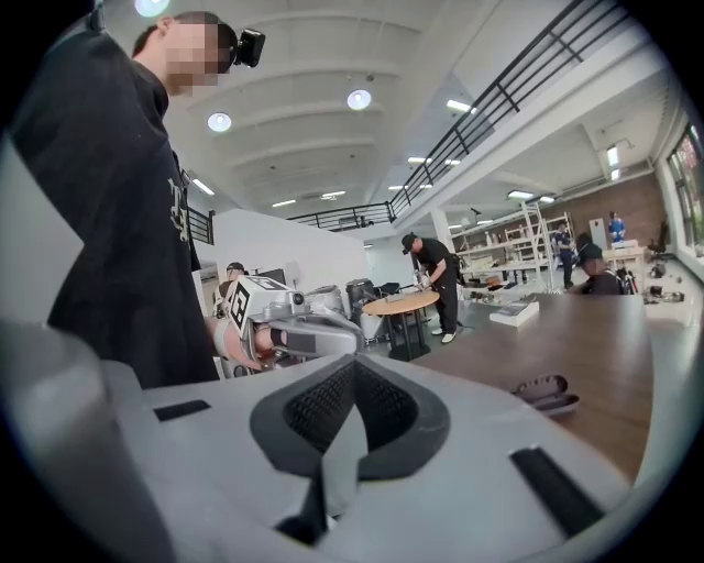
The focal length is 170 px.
What's the 3D distance the surface at (x=233, y=150) to the surface at (x=329, y=170)? No need to be exact.
about 4.0 meters

What's the z-distance of the surface at (x=497, y=285) from the camera? No need to be exact.
about 2.8 meters

Check which of the surface at (x=233, y=150) and the surface at (x=361, y=158) is farther from the camera.
the surface at (x=361, y=158)

